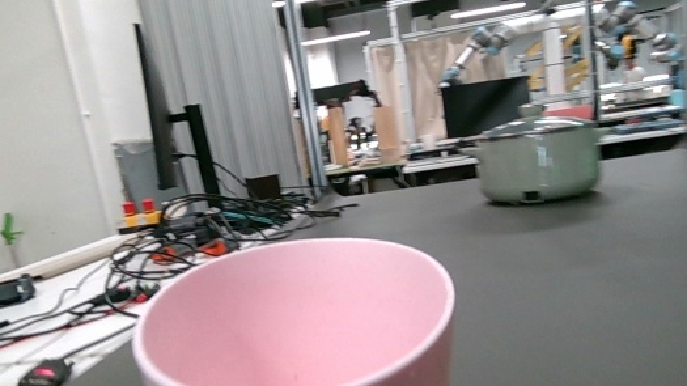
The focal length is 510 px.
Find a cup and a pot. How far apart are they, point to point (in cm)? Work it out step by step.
Cup: at (295, 359), depth ≈ 14.7 cm
Pot: at (535, 158), depth ≈ 97.6 cm
Difference in the image plane ≈ 40.5 cm
Depth difference = 97.6 - 14.7 = 82.9 cm
Total distance = √(difference in the image plane² + depth difference²) = √(40.5² + 82.9²) = 92.3 cm
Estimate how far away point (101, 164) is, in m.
2.398
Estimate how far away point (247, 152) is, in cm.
285.1
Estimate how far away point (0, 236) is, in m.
2.518
